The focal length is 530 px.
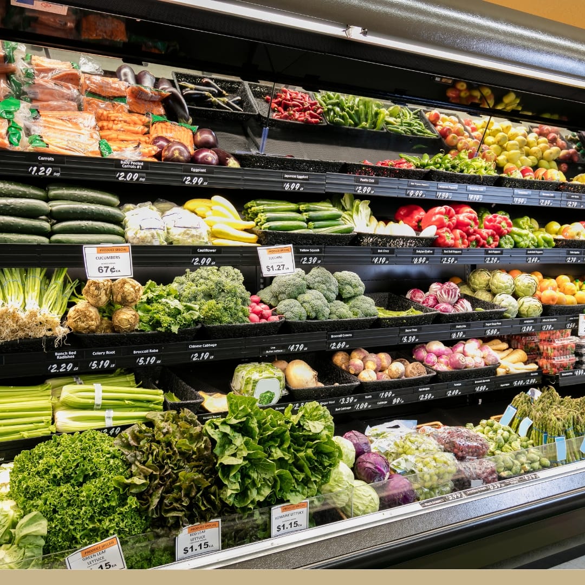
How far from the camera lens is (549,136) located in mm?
4395

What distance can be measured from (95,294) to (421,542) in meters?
1.77

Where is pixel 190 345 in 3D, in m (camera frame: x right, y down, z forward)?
(-0.51, 0.26, 2.66)

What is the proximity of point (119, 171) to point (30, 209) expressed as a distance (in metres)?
0.43

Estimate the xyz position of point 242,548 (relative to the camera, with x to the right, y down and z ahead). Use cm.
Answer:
(-19, 96, 199)

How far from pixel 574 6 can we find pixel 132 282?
219 centimetres

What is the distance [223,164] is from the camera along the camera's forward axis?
9.30 feet

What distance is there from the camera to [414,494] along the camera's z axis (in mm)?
2422

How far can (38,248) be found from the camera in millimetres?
2342

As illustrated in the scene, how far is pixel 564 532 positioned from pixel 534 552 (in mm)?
200

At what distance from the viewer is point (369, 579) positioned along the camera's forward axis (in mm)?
1678

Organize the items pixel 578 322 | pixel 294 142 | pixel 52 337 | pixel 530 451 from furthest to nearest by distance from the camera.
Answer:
pixel 578 322 → pixel 294 142 → pixel 530 451 → pixel 52 337

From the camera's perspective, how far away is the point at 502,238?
3953 millimetres

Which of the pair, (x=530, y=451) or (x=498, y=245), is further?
(x=498, y=245)

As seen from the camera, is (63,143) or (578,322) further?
(578,322)

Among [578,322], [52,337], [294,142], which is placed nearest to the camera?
[52,337]

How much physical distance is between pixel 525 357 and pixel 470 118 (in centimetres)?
187

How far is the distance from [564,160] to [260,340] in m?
3.28

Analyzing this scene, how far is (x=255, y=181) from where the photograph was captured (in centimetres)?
287

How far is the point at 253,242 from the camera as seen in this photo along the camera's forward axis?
296cm

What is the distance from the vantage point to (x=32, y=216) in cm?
240

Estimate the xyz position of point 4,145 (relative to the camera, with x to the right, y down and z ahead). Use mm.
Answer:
(-1224, -623, 2254)

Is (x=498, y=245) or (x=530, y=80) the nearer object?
(x=530, y=80)
